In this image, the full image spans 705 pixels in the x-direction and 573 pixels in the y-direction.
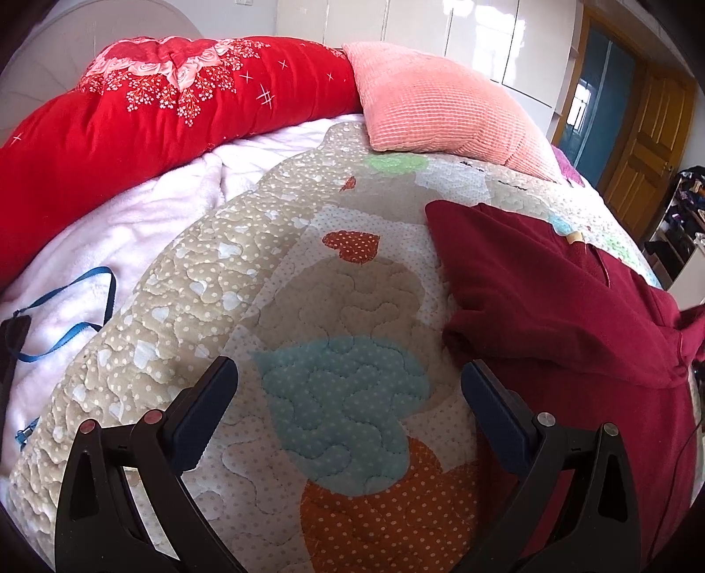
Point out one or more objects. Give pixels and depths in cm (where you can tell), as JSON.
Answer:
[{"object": "quilt", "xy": [335, 397], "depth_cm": 13.2}, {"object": "small tan label", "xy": [575, 238], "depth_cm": 24.9}, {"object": "red duvet", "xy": [154, 102], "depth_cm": 19.3}, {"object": "pink pillow", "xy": [441, 110], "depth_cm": 30.9}, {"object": "blue strap", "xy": [71, 333]}]

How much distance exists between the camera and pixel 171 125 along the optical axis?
0.23m

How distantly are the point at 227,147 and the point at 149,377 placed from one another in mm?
346

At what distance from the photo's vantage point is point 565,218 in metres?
0.32

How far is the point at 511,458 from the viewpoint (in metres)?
0.06

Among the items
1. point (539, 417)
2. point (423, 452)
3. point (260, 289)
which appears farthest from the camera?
point (260, 289)

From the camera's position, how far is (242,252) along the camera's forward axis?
0.19 m

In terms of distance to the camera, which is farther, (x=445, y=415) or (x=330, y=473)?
(x=445, y=415)

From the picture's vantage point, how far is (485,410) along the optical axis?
8.6cm

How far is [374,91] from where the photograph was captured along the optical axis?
339 millimetres

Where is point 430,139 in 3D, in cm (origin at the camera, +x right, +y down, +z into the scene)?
(11.7, -21.6, 33.5)

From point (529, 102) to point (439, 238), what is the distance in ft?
6.52

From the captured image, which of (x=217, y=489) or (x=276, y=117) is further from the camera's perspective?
(x=276, y=117)

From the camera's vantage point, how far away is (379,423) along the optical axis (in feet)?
0.40

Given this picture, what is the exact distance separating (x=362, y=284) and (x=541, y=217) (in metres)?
0.29

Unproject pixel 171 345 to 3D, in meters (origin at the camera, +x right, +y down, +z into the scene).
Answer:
(-0.103, 0.032, 0.132)

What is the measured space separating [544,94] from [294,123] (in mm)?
1908

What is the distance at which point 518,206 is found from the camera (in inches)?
11.91
